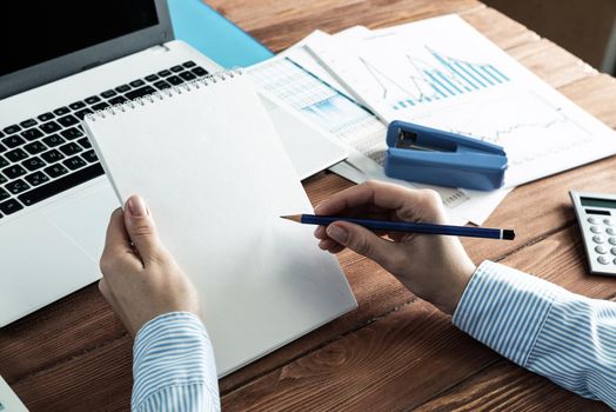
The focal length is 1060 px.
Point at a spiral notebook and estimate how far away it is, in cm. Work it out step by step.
Pixel: (225, 211)
Opposite edges: (154, 95), (298, 336)
Size in pixels = sqrt((298 - 154)**2 + (336 - 95)**2) = 281 px
Physical size ~ 20.4 cm
Depth = focal length * physical size / size in pixels = 1060 * 20.4 / 281 = 77.0 cm
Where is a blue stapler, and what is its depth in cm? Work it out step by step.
Pixel: (442, 158)
Opposite edges: (387, 145), (504, 170)
Size in pixels = sqrt((504 - 387)**2 + (170 - 145)**2) = 120 px
Physical size ~ 10.0 cm
Depth = focal length * physical size / size in pixels = 1060 * 10.0 / 120 = 88.3 cm
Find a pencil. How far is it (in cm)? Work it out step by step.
Pixel: (408, 226)
Opposite edges: (281, 217), (514, 236)
Size in pixels = sqrt((514 - 281)**2 + (236 - 217)**2) = 234 px
Physical size ~ 16.7 cm
Depth = focal length * physical size / size in pixels = 1060 * 16.7 / 234 = 75.6 cm
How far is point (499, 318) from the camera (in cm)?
76.0
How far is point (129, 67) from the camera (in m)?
0.987
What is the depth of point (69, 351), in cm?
75.8
